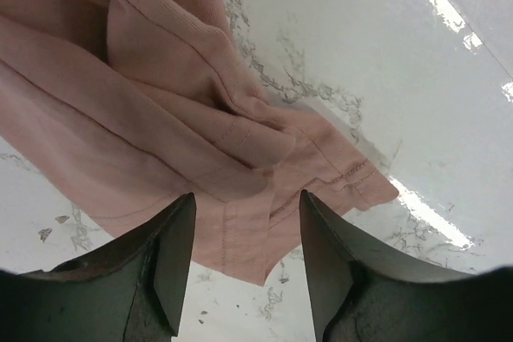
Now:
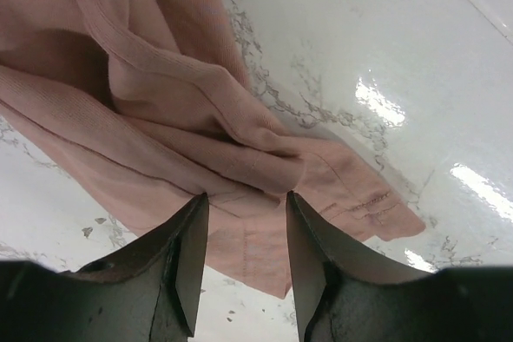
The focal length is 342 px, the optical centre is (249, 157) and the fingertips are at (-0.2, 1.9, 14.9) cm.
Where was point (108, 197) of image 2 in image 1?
[84, 180]
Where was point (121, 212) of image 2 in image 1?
[94, 200]
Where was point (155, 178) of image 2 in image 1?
[145, 152]
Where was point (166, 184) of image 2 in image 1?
[154, 160]
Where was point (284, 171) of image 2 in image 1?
[274, 138]
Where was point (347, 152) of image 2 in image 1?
[327, 125]
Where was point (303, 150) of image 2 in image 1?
[288, 123]
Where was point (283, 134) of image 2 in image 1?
[271, 105]
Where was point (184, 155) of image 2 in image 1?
[181, 121]
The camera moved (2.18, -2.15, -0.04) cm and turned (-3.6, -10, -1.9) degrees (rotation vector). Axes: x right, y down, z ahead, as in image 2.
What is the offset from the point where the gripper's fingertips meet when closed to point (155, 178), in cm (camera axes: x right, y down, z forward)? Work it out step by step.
Match in image 1: (145, 152)
Lens distortion: small
Corrected for the turn = (145, 152) rotated by (3.6, 10, 1.9) degrees = (208, 129)
Shift in x = 208 - 155 = 53 px
Pixels from centre = 208 - 249 = -41 px
Depth = (focal length × move right - pixels from centre × move ahead) / shift = (342 × 2.18 - (-41) × (-0.04)) / 53 = (745.56 - 1.64) / 53 = 743.92 / 53 = 14.0 cm
Right of the camera = (x - centre x) × depth / focal length = (155 - 249) × 14.0 / 342 = -3.8 cm
Down from the camera = (y - centre y) × depth / focal length = (178 - 157) × 14.0 / 342 = 0.9 cm
From the fingertips = (right, down, depth) - fingertips = (-3.8, 0.9, 14.0) - (-0.2, 1.9, 14.9) = (-3.6, -1.0, -0.9) cm
If I closed now, would that point be between the fingertips? maybe
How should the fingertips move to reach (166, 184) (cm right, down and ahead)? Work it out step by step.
Match in image 1: (154, 160)
Lens distortion: small
Corrected for the turn = (154, 160) rotated by (3.6, 10, 1.9) degrees = (216, 137)
Shift in x = 216 - 166 = 50 px
Pixels from centre = 216 - 249 = -33 px
Depth = (focal length × move right - pixels from centre × move ahead) / shift = (342 × 2.18 - (-33) × (-0.04)) / 50 = (745.56 - 1.32) / 50 = 744.24 / 50 = 14.9 cm
Right of the camera = (x - centre x) × depth / focal length = (166 - 249) × 14.9 / 342 = -3.6 cm
Down from the camera = (y - centre y) × depth / focal length = (184 - 157) × 14.9 / 342 = 1.2 cm
From the fingertips = (right, down, depth) - fingertips = (-3.6, 1.2, 14.9) - (-0.2, 1.9, 14.9) = (-3.4, -0.7, 0.0) cm
If I closed now, would that point be between the fingertips? maybe
